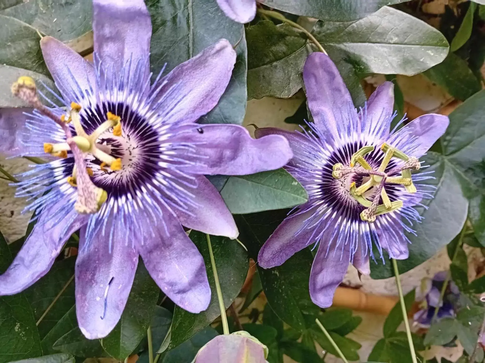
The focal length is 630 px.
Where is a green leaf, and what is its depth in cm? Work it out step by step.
Pixel: (381, 46)
Edges: (314, 35), (447, 49)
Size in pixels = √((447 − 314)² + (49 − 35)²) = 134 px
Physical size ≈ 4.9 cm
Distance from the camera = focal length × physical size ÷ size in pixels = 630 × 4.9 ÷ 134 = 23.0 cm
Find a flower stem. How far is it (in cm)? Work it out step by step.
Pixel: (218, 289)
Edges: (207, 234), (227, 334)
Size in pixels = √((227 − 207)² + (334 − 234)²) = 102 px
Physical size ≈ 3.4 cm
Distance from the camera = focal length × physical size ÷ size in pixels = 630 × 3.4 ÷ 102 = 21.0 cm
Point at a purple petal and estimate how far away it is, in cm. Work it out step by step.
Pixel: (103, 282)
Edges: (94, 338), (113, 229)
Size in pixels = √((113 − 94)² + (338 − 229)²) = 111 px
Physical size ≈ 3.4 cm
Distance from the camera = focal length × physical size ÷ size in pixels = 630 × 3.4 ÷ 111 = 19.3 cm
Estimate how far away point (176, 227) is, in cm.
19.5
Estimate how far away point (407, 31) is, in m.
0.227
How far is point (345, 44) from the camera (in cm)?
23.3
